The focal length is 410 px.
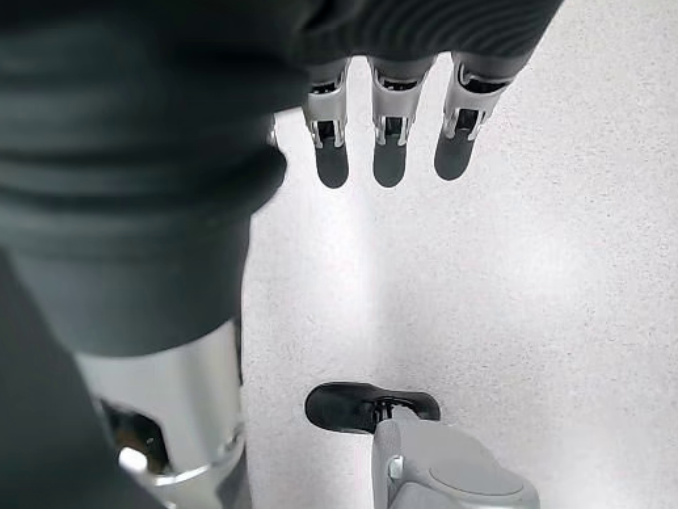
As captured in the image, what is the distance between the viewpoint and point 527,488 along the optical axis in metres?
0.240

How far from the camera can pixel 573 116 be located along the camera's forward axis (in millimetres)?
598

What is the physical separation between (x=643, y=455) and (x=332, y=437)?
40.4cm

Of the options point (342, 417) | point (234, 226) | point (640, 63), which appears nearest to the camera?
point (234, 226)

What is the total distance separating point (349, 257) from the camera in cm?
58.7

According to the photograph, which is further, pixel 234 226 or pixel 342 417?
pixel 342 417

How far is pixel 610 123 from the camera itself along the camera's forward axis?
59.2cm

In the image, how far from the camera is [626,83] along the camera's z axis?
59.8 cm

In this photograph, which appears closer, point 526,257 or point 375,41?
point 375,41

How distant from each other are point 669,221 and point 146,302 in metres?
0.693

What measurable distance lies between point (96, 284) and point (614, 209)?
66.1 centimetres

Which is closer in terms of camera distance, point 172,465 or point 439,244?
point 172,465

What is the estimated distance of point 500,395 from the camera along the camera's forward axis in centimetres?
54.9

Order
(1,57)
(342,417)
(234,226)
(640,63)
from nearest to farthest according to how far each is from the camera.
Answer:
(1,57)
(234,226)
(342,417)
(640,63)

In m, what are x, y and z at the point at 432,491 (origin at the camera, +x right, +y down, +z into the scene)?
(0.052, 0.133, 0.226)

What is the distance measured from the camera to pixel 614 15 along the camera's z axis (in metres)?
0.613

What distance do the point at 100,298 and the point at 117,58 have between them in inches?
1.32

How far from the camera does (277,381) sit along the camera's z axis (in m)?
0.568

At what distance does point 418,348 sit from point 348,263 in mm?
153

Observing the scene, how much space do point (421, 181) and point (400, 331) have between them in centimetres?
21.4

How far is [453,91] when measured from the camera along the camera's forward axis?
145 millimetres

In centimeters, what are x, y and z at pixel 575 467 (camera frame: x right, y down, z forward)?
(30.8, 27.9, 53.2)

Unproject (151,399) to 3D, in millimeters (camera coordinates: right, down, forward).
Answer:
(-34, 26, 73)
